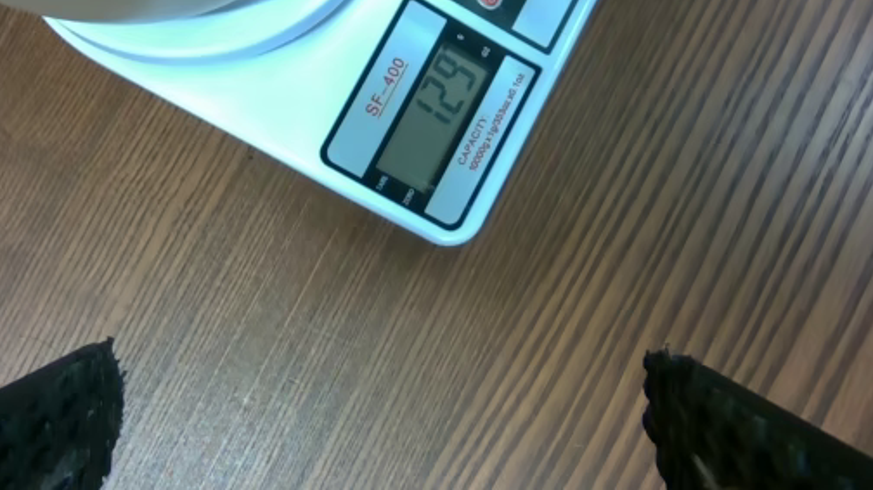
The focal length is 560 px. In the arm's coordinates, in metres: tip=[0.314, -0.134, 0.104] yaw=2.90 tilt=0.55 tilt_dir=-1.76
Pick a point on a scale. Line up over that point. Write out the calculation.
Scale: at (447, 111)
Going straight down, the gripper lands at: (403, 298)
Error right in the image ≈ 0.015 m
Error up in the image ≈ 0.069 m
Image right, in the arm's axes = (cos(yaw), sin(yaw)) = (cos(2.90), sin(2.90)) = (-0.971, 0.239)
Image up, in the arm's axes = (-sin(yaw), cos(yaw)) = (-0.239, -0.971)
Move = error right × image right + error up × image up = 0.015 × (-0.971, 0.239) + 0.069 × (-0.239, -0.971) = (-0.031, -0.063) m
Goal = tip + move = (0.314, -0.134) + (-0.031, -0.063) = (0.283, -0.197) m
Length of the move = √((-0.031)² + (-0.063)²) = 0.070 m
Already lined up (within 0.02 m)? 0.070 ≥ 0.02, so no
